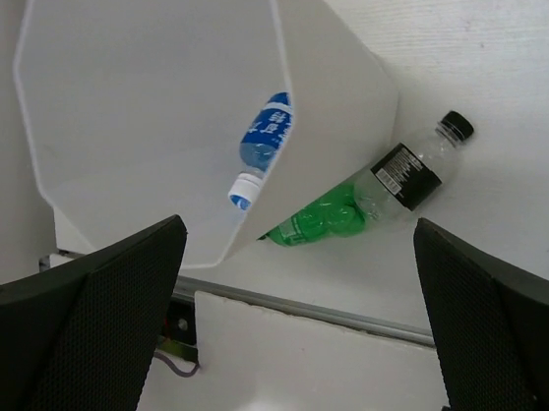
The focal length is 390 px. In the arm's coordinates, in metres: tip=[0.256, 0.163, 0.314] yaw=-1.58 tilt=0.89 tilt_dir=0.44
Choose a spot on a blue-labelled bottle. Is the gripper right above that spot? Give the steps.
Blue-labelled bottle: at (263, 140)
Spot straight below the gripper: (432, 172)
Gap right in the picture ≈ -0.116 m
Gap up in the picture ≈ 0.031 m
Picture right, in the arm's axes = (cos(yaw), sin(yaw)) = (cos(-1.58), sin(-1.58)) = (-0.009, -1.000)
Picture up, in the arm's axes = (-sin(yaw), cos(yaw)) = (1.000, -0.009)
Move = gap right × picture right + gap up × picture up = -0.116 × (-0.009, -1.000) + 0.031 × (1.000, -0.009) = (0.032, 0.116) m
New position = tip + move = (0.256, 0.163) + (0.032, 0.116) = (0.288, 0.279) m
Length of the move = √(0.032² + 0.116²) = 0.120 m
Lined up (within 0.02 m)? 0.120 ≥ 0.02, so no
